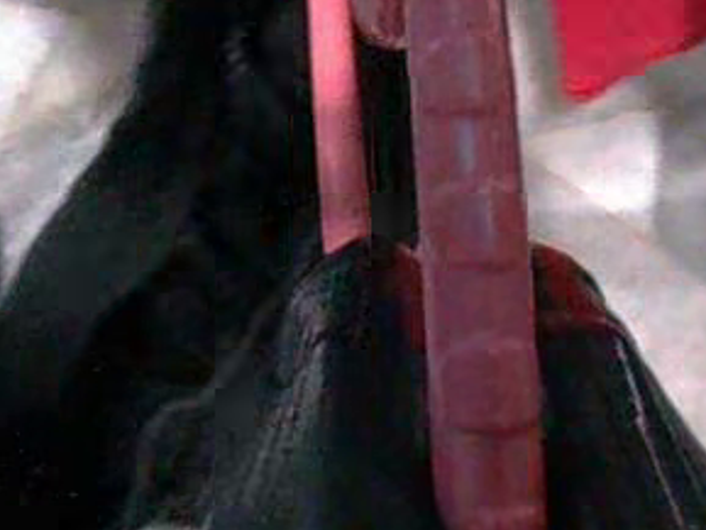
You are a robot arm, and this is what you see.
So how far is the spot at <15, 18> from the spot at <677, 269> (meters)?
0.666 meters
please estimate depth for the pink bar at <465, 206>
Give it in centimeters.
6.2 centimeters
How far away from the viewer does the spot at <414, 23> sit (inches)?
2.6 inches
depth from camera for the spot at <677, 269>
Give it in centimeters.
88.1 centimeters
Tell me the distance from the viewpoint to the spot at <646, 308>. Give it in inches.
34.0 inches
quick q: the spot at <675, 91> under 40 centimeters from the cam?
no
